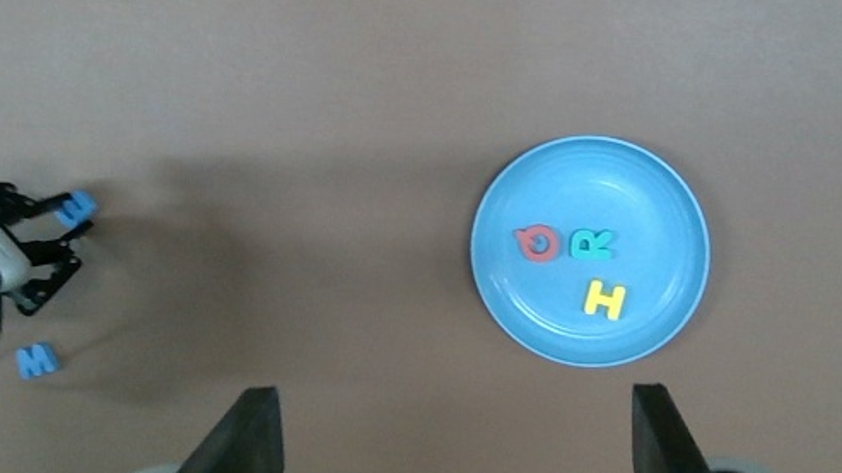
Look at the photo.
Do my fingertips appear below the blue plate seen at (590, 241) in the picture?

yes

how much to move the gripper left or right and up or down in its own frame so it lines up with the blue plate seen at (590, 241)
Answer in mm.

right: 91 and down: 56

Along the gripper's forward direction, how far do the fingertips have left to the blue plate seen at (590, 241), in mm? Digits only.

395

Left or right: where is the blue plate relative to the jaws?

right

